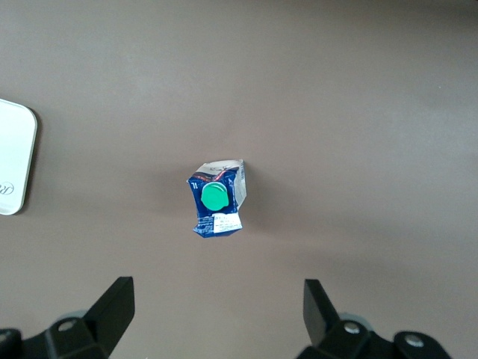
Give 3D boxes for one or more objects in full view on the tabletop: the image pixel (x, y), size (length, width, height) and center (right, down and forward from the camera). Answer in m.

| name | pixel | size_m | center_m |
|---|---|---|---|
| blue milk carton | [219, 190] | [0.078, 0.064, 0.199] | [-0.022, 0.015, 0.444] |

